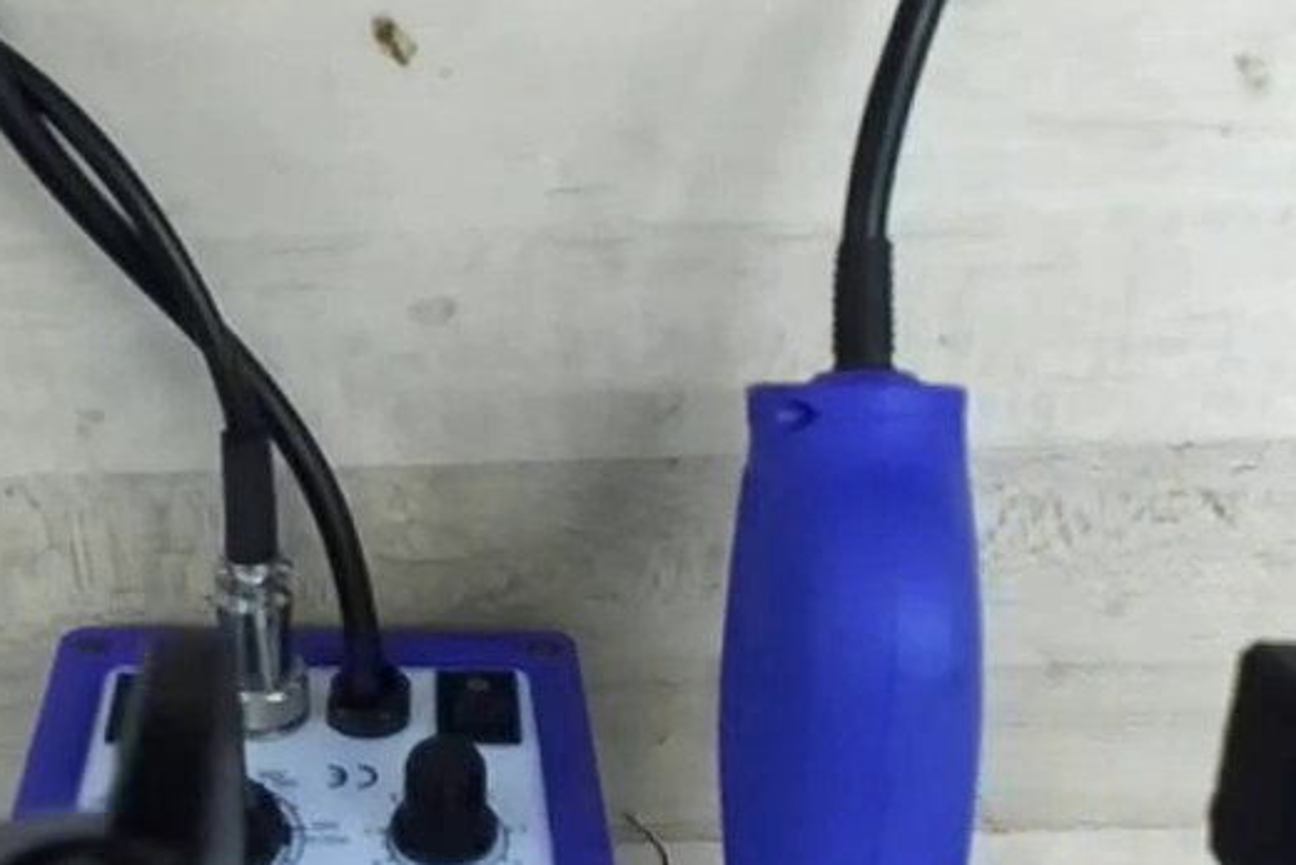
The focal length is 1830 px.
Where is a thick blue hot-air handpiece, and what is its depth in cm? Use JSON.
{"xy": [853, 584], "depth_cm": 25.9}
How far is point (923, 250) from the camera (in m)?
0.322
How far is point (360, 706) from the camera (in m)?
0.327
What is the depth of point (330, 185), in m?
0.314
